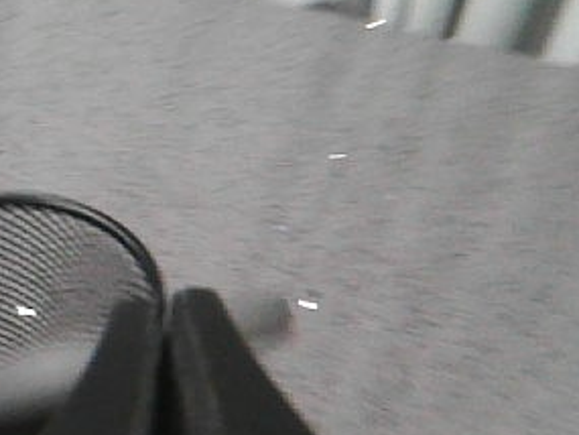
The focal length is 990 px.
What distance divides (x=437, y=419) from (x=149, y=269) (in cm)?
16.5

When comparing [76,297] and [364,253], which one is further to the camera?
[364,253]

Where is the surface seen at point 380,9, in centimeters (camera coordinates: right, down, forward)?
(6.1, -13.7, 65.7)

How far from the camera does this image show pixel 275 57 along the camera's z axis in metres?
0.588

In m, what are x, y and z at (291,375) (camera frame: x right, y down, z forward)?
(0.000, 0.062, 0.410)

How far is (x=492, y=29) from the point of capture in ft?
2.219

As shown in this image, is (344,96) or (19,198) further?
(344,96)

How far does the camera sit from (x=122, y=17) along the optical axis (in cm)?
58.8

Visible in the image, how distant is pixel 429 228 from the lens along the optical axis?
0.498 m

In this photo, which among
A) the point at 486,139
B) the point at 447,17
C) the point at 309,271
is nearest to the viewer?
the point at 309,271

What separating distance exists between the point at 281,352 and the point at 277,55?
0.228m

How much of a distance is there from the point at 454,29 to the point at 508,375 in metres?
0.312

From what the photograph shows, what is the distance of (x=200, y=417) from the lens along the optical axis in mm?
87

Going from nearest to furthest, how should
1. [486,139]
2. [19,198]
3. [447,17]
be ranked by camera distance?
[19,198], [486,139], [447,17]

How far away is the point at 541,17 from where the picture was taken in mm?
681

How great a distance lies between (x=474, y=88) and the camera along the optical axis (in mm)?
604

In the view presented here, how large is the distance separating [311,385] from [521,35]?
0.368m

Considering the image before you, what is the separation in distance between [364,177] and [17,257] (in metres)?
0.237

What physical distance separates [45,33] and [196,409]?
503 millimetres

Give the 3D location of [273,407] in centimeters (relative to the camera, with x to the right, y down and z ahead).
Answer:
(-0.2, 1.6, 8.9)

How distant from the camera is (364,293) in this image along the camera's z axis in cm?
45.5

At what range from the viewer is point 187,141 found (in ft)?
1.681

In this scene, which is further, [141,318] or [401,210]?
[401,210]
